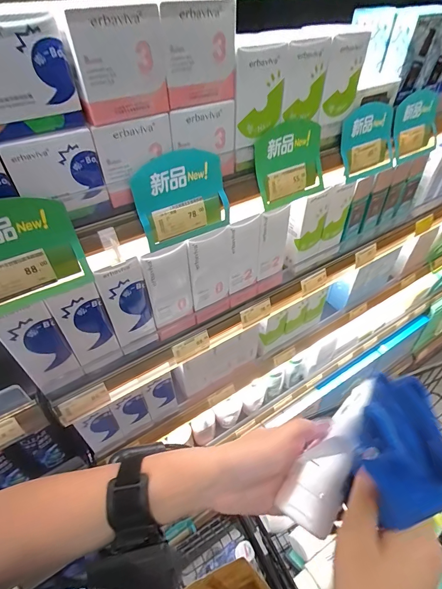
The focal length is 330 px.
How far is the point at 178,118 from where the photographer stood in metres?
0.337

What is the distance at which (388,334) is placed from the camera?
113.3cm

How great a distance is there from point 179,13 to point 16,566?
47.3cm

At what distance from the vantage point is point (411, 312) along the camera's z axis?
1.166 meters

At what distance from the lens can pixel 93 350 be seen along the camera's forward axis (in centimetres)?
43.8

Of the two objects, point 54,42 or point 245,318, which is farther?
point 245,318

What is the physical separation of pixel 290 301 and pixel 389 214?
0.291 metres

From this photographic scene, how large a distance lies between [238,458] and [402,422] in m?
0.126

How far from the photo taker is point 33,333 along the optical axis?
0.371 metres

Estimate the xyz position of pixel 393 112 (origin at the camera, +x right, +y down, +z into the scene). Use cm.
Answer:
(26.1, -27.4, 50.7)

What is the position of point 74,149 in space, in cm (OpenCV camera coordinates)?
(-13.1, -12.9, 29.7)

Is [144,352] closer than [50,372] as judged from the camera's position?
No

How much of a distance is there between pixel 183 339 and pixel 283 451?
0.938 feet

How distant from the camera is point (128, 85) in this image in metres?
0.291

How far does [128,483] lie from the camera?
0.878 feet

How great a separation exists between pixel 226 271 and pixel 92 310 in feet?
0.666

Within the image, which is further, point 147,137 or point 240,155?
point 240,155

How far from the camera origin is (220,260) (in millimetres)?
482

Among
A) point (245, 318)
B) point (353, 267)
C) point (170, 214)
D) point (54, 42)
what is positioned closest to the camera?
point (54, 42)

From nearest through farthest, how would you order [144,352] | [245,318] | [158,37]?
[158,37] → [144,352] → [245,318]

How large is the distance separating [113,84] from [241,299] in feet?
1.164

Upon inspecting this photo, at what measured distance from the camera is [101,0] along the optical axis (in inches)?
9.52

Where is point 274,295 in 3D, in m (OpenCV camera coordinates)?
(0.097, 0.003, 0.595)
